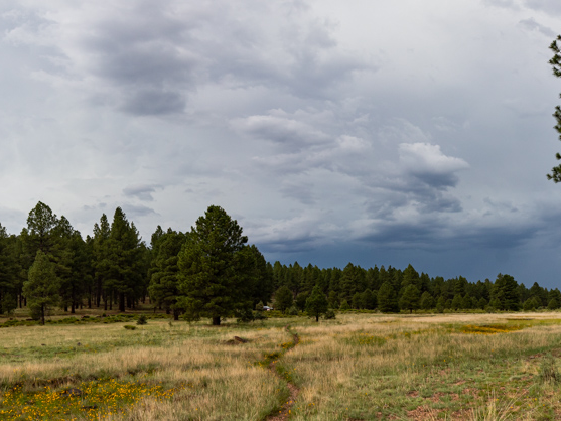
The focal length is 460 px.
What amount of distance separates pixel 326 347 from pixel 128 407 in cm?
1117

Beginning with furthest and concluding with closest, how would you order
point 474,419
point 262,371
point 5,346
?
point 5,346, point 262,371, point 474,419

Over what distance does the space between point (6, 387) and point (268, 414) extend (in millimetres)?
9272

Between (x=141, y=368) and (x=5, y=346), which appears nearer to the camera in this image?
(x=141, y=368)

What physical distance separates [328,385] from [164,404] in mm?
4267

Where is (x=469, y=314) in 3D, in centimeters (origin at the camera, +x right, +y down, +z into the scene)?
(3074, 1690, 7052)

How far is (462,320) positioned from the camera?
155 feet

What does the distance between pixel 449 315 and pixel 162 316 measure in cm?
4208

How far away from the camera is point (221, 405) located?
1127cm

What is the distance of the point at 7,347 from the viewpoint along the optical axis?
27.1 metres

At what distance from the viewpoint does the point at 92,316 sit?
65.1 metres

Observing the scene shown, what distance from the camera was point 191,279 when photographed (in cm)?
4169

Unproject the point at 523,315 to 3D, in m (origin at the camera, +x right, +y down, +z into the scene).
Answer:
(37.59, 16.32, 66.36)

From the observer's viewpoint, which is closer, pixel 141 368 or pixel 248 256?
pixel 141 368

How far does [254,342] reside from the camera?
2604 centimetres

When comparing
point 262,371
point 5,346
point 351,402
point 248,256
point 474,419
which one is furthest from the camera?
point 248,256

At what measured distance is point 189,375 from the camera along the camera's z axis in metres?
15.7

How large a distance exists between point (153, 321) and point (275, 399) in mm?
45420

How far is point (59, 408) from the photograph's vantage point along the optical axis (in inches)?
505

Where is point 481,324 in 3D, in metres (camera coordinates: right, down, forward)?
(18.10, 10.26, 38.91)

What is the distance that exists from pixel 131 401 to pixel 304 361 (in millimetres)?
7311

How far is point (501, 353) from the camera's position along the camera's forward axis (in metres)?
16.2

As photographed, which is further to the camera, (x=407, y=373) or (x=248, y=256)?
(x=248, y=256)
